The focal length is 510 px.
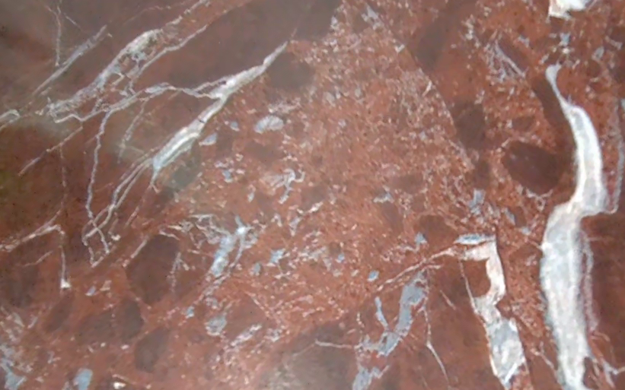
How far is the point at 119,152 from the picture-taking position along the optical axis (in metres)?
0.186

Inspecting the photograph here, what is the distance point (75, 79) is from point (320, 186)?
0.348 ft

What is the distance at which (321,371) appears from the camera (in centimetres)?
12.2

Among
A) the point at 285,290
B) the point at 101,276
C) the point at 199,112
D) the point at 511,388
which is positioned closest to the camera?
the point at 511,388

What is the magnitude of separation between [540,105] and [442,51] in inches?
1.41

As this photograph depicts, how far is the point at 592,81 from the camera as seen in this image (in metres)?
0.136

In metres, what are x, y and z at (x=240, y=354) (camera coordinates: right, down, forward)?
(-0.017, 0.038, 0.133)

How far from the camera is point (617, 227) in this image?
0.112 meters

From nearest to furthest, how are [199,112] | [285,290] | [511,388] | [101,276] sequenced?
[511,388] < [285,290] < [101,276] < [199,112]

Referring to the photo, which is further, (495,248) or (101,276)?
(101,276)

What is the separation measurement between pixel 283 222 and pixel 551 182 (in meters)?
0.073

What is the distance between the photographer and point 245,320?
13.7 centimetres

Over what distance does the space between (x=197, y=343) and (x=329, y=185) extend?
52mm

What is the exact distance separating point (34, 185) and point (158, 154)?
0.137 ft

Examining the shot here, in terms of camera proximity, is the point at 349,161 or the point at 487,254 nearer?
the point at 487,254

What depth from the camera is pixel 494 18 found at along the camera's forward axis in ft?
0.526

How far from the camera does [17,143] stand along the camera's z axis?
0.205 metres

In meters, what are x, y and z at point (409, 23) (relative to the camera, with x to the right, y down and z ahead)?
(0.032, -0.049, 0.171)

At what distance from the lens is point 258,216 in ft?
0.504

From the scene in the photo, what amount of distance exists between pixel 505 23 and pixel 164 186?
111 millimetres

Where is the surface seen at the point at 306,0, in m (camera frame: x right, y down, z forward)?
(0.001, -0.059, 0.193)

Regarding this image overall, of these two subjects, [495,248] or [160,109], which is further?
[160,109]

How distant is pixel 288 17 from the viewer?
0.192 meters
